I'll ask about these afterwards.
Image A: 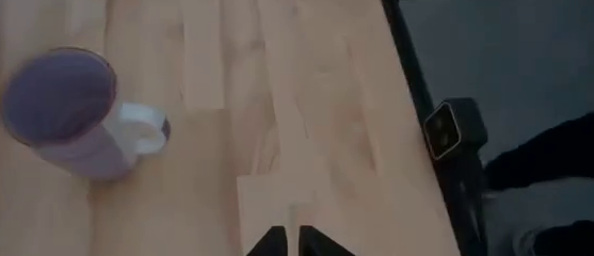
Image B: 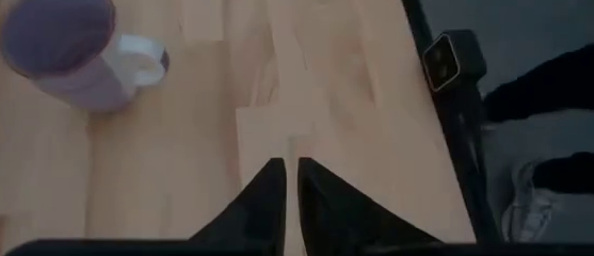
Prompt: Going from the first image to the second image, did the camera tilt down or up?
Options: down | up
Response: down

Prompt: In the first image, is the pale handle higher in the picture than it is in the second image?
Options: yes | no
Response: no

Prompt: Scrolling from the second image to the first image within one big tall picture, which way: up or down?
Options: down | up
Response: up

